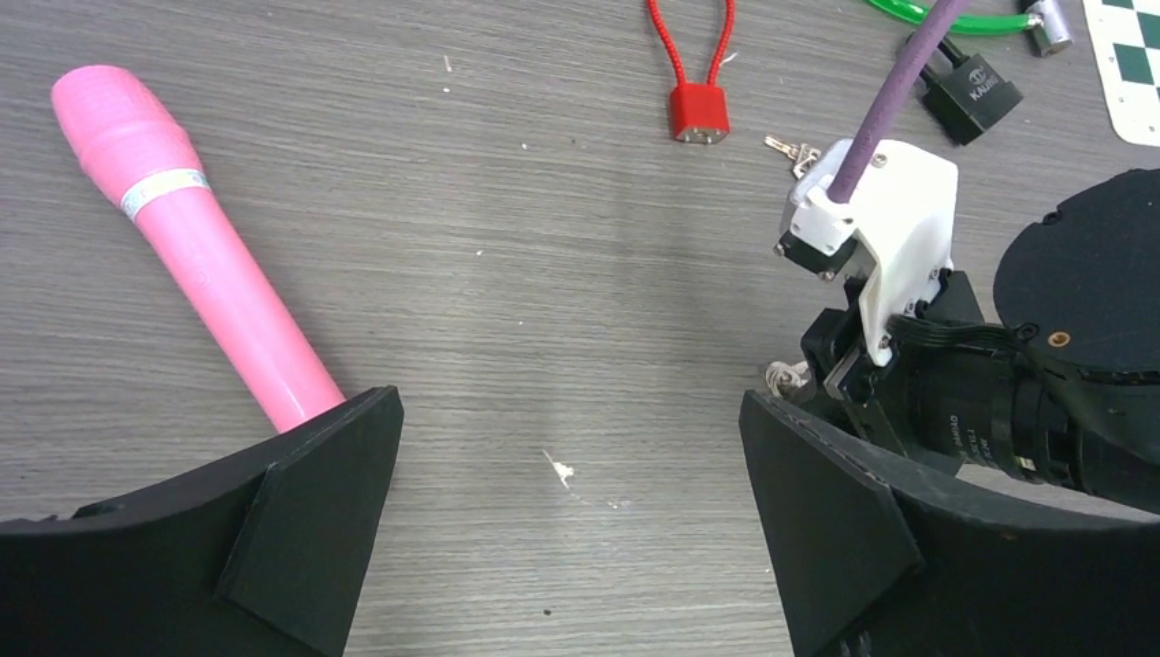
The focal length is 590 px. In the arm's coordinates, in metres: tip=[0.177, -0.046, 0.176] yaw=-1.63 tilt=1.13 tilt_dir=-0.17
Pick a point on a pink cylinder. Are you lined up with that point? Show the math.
Pink cylinder: at (130, 144)
Where the gripper would land, going straight down: (498, 441)
Error right in the picture ≈ -0.173 m
Error up in the picture ≈ 0.125 m
Picture right, in the arm's axes = (cos(yaw), sin(yaw)) = (cos(-1.63), sin(-1.63)) = (-0.059, -0.998)
Picture up, in the arm's axes = (-sin(yaw), cos(yaw)) = (0.998, -0.059)
Move = error right · picture right + error up · picture up = -0.173 · (-0.059, -0.998) + 0.125 · (0.998, -0.059) = (0.135, 0.165) m
Target = tip + move = (0.177, -0.046) + (0.135, 0.165) = (0.312, 0.119) m
Distance to move = √(0.135² + 0.165²) = 0.213 m
Lined up (within 0.02 m)? 0.213 ≥ 0.02, so no
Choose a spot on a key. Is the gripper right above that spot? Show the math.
Key: at (791, 149)
Where the gripper would land, going straight down: (498, 441)
Error right in the picture ≈ 0.189 m
Error up in the picture ≈ 0.194 m
Picture right, in the arm's axes = (cos(yaw), sin(yaw)) = (cos(-1.63), sin(-1.63)) = (-0.059, -0.998)
Picture up, in the arm's axes = (-sin(yaw), cos(yaw)) = (0.998, -0.059)
Move = error right · picture right + error up · picture up = 0.189 · (-0.059, -0.998) + 0.194 · (0.998, -0.059) = (0.182, -0.200) m
Target = tip + move = (0.177, -0.046) + (0.182, -0.200) = (0.359, -0.246) m
Distance to move = √(0.182² + (-0.200)²) = 0.270 m
Lined up (within 0.02 m)? 0.270 ≥ 0.02, so no
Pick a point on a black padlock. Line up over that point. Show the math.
Black padlock: at (969, 99)
Where the gripper would land, going straight down: (498, 441)
Error right in the picture ≈ 0.318 m
Error up in the picture ≈ 0.238 m
Picture right, in the arm's axes = (cos(yaw), sin(yaw)) = (cos(-1.63), sin(-1.63)) = (-0.059, -0.998)
Picture up, in the arm's axes = (-sin(yaw), cos(yaw)) = (0.998, -0.059)
Move = error right · picture right + error up · picture up = 0.318 · (-0.059, -0.998) + 0.238 · (0.998, -0.059) = (0.219, -0.331) m
Target = tip + move = (0.177, -0.046) + (0.219, -0.331) = (0.396, -0.377) m
Distance to move = √(0.219² + (-0.331)²) = 0.397 m
Lined up to begin with (within 0.02 m)? 0.397 ≥ 0.02, so no
